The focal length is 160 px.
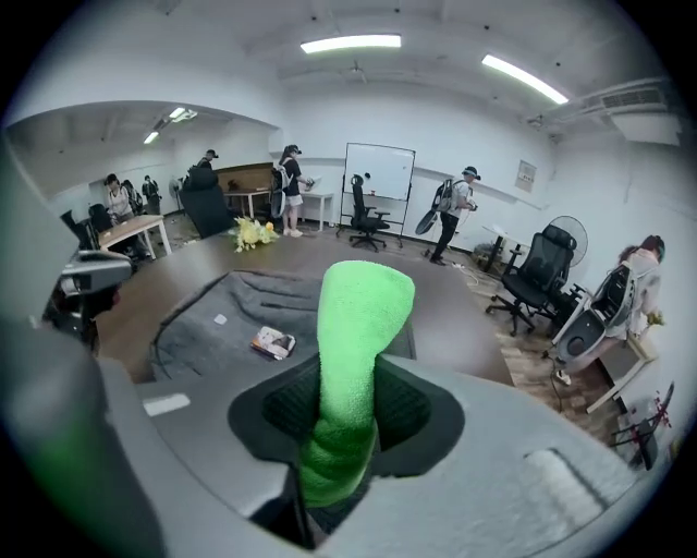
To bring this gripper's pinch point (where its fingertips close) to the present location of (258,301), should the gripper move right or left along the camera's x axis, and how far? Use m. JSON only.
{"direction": "left", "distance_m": 0.176}

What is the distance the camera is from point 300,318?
26.8 centimetres

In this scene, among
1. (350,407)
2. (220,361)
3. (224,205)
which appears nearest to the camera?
(350,407)

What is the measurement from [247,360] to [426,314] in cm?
38.4

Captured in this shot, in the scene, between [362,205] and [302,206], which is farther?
[302,206]

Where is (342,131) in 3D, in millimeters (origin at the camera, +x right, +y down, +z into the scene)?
(-146, -2626, 2514)

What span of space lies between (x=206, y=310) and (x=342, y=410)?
0.33m

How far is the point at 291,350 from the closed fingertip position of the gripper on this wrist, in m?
0.16

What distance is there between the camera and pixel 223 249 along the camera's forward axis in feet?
1.91

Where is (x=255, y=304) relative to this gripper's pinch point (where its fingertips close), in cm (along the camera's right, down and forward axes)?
(-17.9, 1.1, 18.6)

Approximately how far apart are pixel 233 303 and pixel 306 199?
3.68 m

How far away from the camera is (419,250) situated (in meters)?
2.82

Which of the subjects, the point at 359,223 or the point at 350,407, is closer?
the point at 350,407

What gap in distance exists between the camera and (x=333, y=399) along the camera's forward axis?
3.37 inches

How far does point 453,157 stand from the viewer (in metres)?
2.24

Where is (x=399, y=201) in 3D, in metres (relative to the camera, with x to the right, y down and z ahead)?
(0.917, -1.331, 2.880)

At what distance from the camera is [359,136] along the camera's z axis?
2.51 metres

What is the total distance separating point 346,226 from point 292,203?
1.29 m

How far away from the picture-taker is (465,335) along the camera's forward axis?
31.9 cm

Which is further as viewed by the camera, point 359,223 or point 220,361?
point 359,223

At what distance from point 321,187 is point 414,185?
73.80 inches

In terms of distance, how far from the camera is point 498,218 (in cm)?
243.0

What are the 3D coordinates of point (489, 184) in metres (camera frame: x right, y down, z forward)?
(2.522, -1.580, 2.232)

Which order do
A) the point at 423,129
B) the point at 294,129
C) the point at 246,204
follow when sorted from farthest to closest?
the point at 246,204, the point at 294,129, the point at 423,129

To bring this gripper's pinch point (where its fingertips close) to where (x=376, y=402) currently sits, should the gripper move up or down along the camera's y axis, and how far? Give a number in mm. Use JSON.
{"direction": "down", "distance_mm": 32}

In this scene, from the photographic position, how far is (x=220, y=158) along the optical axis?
326.9 centimetres

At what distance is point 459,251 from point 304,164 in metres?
3.70
